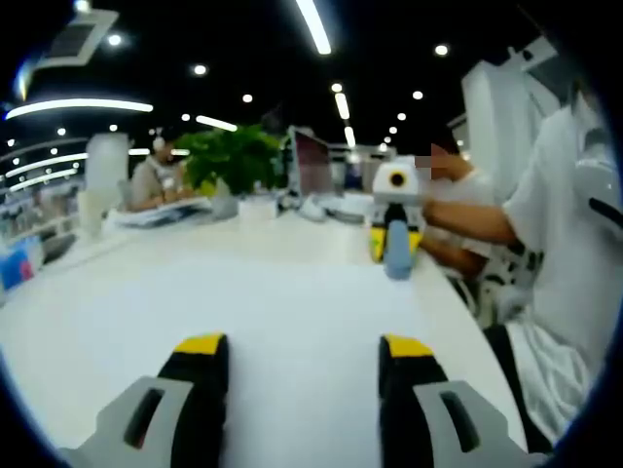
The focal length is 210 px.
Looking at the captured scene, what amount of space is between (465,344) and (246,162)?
1.716 ft

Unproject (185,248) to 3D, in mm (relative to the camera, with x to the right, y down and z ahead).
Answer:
(-200, 10, 286)

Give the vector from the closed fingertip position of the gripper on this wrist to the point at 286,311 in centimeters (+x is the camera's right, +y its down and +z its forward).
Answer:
(-1.7, 0.4, 3.2)

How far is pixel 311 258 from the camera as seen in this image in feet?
0.86

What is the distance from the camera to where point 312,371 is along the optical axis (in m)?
0.10

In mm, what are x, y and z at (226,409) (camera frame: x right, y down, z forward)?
(-41, 80, 69)

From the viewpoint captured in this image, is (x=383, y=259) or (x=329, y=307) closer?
(x=329, y=307)

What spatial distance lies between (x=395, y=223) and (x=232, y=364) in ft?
0.68

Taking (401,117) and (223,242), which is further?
(401,117)

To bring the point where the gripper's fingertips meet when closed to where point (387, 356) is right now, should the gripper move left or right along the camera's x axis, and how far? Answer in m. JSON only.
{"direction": "right", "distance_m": 0.040}

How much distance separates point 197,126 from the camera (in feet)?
14.24

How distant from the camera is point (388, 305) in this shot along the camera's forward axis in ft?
0.53

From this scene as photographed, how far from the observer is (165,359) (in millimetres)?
90

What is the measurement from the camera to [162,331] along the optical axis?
11.2cm

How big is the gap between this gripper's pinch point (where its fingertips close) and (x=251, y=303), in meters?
0.06

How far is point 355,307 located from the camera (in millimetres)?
162

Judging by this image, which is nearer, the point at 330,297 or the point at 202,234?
the point at 330,297

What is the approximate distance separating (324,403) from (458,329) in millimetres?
116

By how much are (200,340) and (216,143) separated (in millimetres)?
490

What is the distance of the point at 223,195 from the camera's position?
20.33 inches

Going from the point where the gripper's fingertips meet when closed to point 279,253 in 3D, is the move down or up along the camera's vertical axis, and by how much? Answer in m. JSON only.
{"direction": "up", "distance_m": 0.034}

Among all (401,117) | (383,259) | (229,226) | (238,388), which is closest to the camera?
(238,388)

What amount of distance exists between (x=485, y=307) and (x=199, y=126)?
248.95 inches

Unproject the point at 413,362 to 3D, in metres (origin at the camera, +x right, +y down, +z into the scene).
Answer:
(0.047, 0.056, 0.076)

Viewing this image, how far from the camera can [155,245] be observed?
297 millimetres

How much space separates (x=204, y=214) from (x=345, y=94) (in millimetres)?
4436

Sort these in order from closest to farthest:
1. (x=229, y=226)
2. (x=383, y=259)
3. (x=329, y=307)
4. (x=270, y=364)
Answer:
(x=270, y=364) → (x=329, y=307) → (x=383, y=259) → (x=229, y=226)
